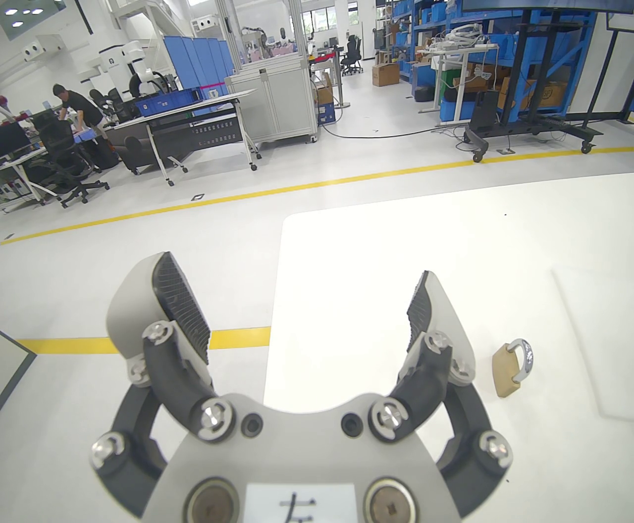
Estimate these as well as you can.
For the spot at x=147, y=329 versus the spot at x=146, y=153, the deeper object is the spot at x=146, y=153.
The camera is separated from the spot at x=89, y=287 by 1.64 m.
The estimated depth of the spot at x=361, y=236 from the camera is 0.43 m.
